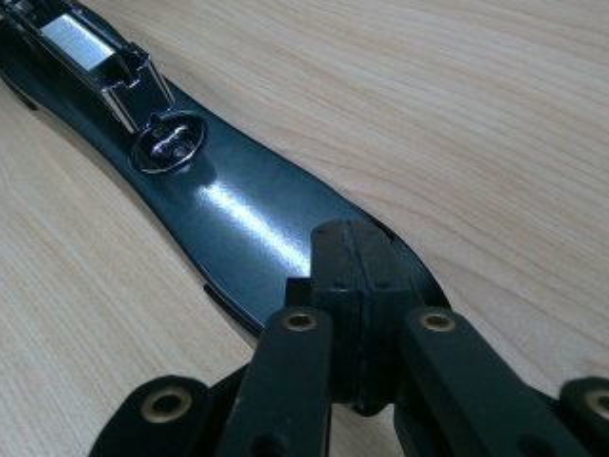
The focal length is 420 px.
<question>The spot at pixel (345, 336) is how far from the camera?
[A] 0.07 m
[B] 0.14 m</question>
<answer>[A]</answer>
<question>From where this photo was taken, how far away is the spot at pixel (231, 278)?
[A] 0.12 m
[B] 0.23 m
[C] 0.07 m
[D] 0.04 m</question>
<answer>[A]</answer>
<question>please estimate depth for the spot at pixel (189, 284)
[A] 0.14 m
[B] 0.29 m
[C] 0.06 m</question>
<answer>[A]</answer>
<question>How far into the scene is the spot at pixel (21, 27), counting from the camera?
[A] 0.30 m
[B] 0.15 m
[C] 0.61 m</question>
<answer>[B]</answer>
